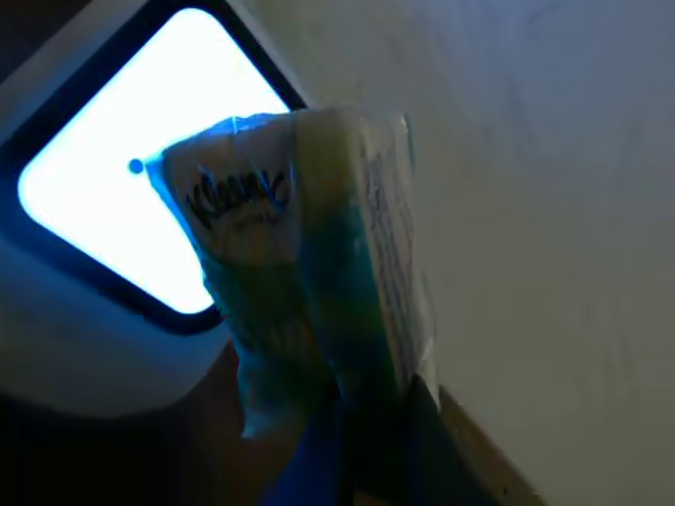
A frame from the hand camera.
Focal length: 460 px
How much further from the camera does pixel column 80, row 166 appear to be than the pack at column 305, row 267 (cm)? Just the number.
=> 3.7
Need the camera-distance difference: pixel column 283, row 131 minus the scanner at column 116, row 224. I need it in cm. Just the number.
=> -5.0
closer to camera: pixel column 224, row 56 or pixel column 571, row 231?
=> pixel column 224, row 56
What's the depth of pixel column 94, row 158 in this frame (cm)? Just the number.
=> 11.3
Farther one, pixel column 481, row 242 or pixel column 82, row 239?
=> pixel column 481, row 242
